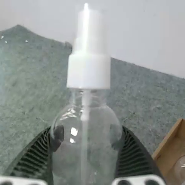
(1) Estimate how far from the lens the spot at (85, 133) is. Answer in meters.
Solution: Depth: 0.097 m.
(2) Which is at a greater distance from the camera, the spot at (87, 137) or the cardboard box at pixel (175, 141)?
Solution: The cardboard box at pixel (175, 141), by depth.
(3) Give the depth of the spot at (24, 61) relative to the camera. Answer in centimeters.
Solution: Around 49.5 cm.
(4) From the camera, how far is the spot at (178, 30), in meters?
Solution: Approximately 0.354 m.
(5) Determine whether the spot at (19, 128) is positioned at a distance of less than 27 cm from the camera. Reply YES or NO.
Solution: NO
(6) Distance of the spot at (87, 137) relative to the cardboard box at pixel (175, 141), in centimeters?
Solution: approx 25.3 cm
